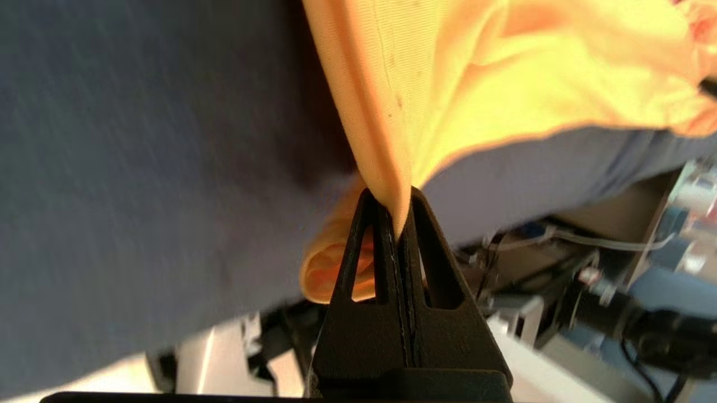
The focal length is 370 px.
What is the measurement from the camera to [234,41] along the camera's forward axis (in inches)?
4.10

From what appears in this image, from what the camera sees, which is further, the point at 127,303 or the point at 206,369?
the point at 206,369

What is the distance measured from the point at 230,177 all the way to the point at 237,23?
0.05 metres

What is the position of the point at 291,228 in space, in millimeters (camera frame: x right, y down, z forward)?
(-27, 9, 152)

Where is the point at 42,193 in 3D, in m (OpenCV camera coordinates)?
(-0.080, -0.003, 0.093)

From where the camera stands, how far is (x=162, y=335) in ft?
0.50

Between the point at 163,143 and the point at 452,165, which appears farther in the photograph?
the point at 452,165

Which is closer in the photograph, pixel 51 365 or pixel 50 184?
pixel 50 184

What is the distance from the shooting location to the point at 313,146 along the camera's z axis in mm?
139

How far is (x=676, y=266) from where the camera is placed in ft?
3.67

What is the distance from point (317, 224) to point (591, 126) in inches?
10.88

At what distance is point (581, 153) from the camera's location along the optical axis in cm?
32.9

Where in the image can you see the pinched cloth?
(392, 184)

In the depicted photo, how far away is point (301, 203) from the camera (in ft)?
0.49

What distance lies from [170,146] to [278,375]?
726 millimetres

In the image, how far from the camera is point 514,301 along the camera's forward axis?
19.88 inches

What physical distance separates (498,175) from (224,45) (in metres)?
0.20

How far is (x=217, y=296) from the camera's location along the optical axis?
0.15 meters
